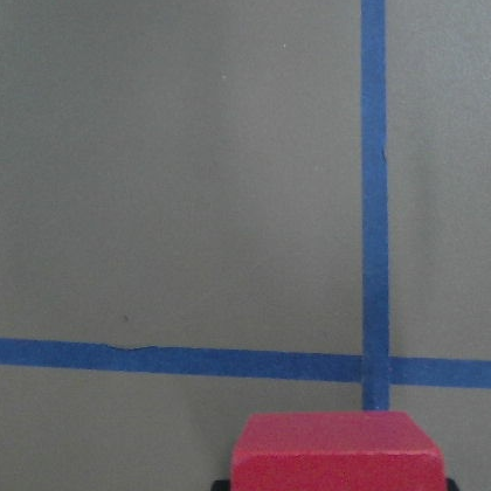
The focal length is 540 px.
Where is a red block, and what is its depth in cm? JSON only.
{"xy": [355, 450], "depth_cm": 13.8}
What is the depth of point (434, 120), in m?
0.218
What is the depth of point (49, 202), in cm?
22.3
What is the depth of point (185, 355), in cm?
20.9
